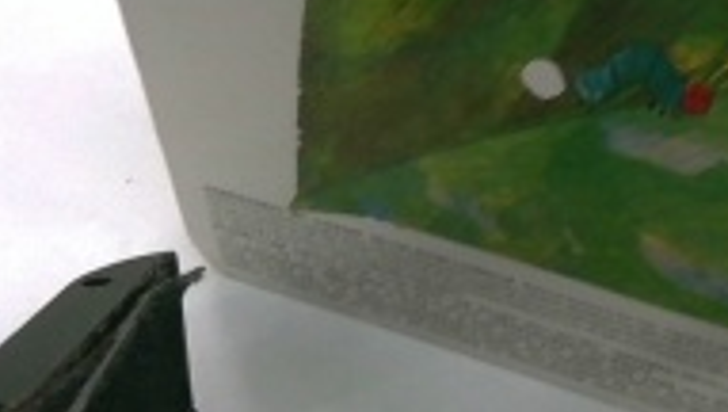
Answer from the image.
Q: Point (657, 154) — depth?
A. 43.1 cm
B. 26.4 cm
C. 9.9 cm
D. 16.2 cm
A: C
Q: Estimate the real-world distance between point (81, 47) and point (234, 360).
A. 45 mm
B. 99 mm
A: B
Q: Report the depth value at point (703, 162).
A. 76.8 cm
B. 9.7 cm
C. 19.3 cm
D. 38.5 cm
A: B
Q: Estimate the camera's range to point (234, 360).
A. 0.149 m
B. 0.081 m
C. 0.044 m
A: A
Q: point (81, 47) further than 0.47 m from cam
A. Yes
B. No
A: B
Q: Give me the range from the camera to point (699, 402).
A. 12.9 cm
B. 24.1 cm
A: A
